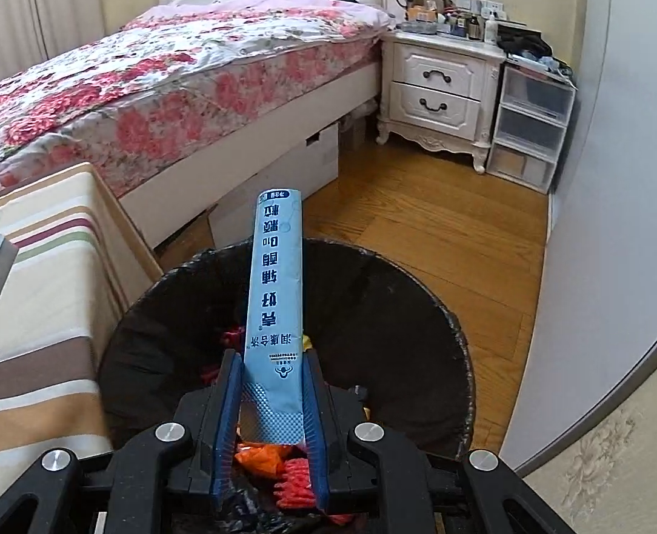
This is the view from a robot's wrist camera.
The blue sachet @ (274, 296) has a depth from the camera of 0.122 meters.
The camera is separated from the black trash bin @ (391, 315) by 0.319 meters.
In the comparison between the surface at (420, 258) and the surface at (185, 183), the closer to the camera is the surface at (185, 183).
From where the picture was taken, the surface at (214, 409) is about 0.085 meters away.
